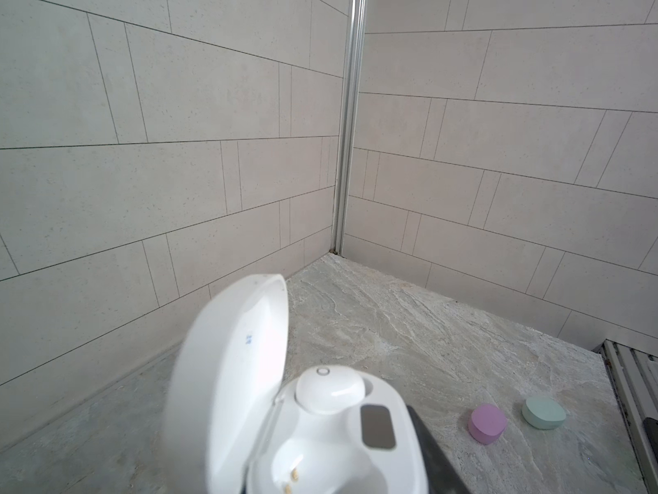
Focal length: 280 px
The distance from the camera to point (242, 244) is 62.2 cm.
Relative to the camera, point (161, 408) sits at a depth of 40.9 cm.
Going straight from point (242, 244) to point (26, 236) covers 32.8 cm.
